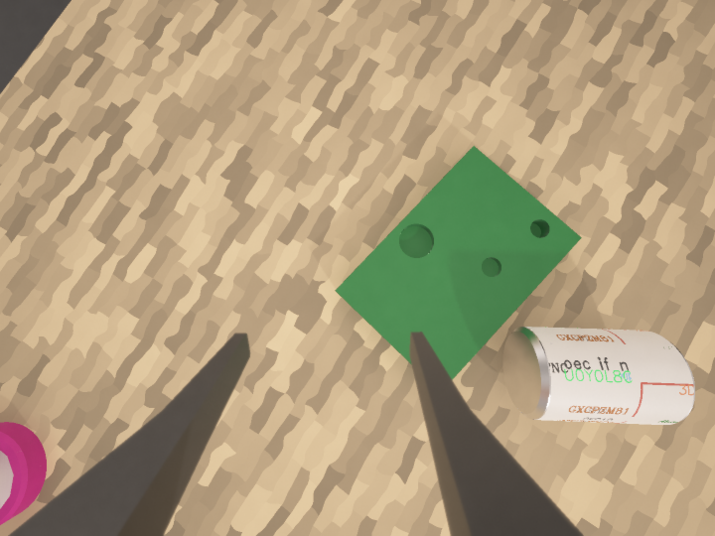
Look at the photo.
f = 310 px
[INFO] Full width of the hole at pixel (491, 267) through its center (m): 0.018
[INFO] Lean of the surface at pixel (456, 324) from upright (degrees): 90
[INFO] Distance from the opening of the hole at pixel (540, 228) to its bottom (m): 0.015
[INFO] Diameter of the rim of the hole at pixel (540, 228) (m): 0.018
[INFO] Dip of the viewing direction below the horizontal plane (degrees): 84
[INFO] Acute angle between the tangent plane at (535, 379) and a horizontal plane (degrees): 90
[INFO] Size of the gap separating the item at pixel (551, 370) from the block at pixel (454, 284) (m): 0.010
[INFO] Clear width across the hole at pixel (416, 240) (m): 0.033
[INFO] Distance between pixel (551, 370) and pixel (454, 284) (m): 0.099
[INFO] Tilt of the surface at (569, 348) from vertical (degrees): 51
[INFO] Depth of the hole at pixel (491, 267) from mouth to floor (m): 0.007
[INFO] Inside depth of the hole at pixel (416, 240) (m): 0.010
